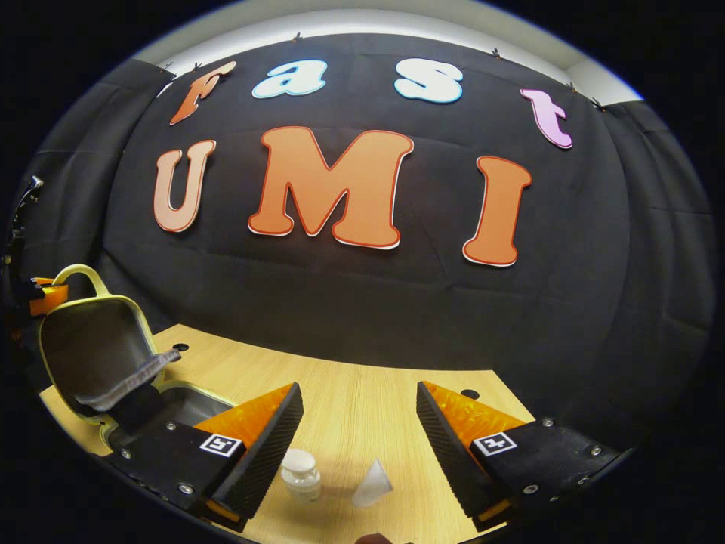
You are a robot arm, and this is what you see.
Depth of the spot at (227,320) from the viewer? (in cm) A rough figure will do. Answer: approx. 61 centimeters
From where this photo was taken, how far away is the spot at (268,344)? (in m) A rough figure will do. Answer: approx. 0.63 meters
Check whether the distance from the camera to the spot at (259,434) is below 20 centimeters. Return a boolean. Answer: true
